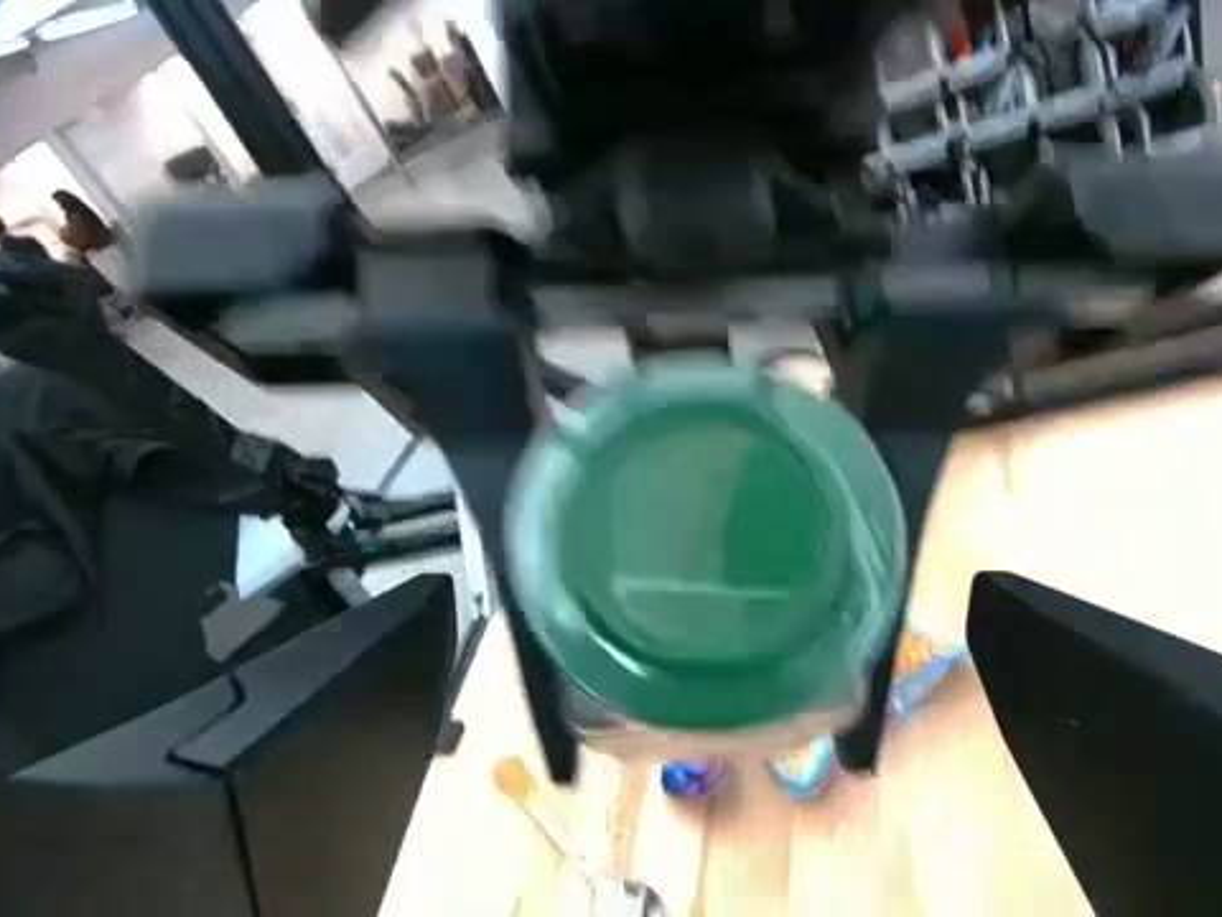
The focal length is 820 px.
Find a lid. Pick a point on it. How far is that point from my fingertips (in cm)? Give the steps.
Where the fingertips would meet: pixel (710, 604), depth ≈ 10.9 cm
Lid: pixel (703, 533), depth ≈ 9.5 cm
Ahead = object depth − fingertip depth = 9.5 − 10.9 = -1.4 cm
Right of the fingertips ≈ -0.2 cm
Down from the fingertips ≈ -1.0 cm
Distance = √(ahead² + right² + down²) = √((-1.4)² + (-0.2)² + (-1.0)²) = 1.7 cm
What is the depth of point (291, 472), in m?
0.84
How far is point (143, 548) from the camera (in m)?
1.28
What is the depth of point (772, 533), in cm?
9.4
